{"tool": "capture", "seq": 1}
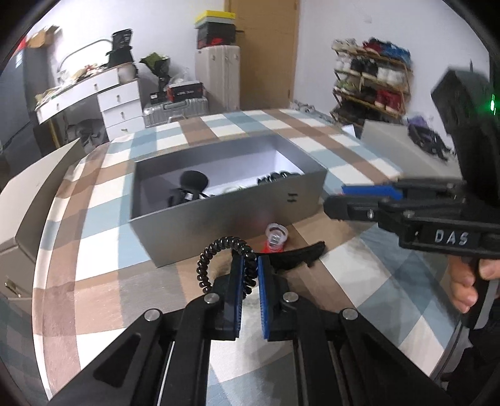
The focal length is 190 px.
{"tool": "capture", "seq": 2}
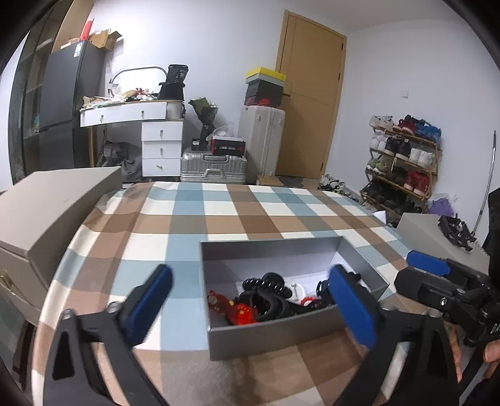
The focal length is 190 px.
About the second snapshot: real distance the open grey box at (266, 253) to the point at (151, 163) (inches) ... 60
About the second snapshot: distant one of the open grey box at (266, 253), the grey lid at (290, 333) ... open grey box
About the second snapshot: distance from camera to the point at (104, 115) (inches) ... 42
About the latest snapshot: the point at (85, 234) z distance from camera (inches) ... 9
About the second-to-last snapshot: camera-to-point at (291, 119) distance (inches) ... 19
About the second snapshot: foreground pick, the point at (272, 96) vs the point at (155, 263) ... point at (155, 263)
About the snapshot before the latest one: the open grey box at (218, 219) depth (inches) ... 6
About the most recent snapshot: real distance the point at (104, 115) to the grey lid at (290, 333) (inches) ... 69
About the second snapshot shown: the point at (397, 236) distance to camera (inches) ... 16
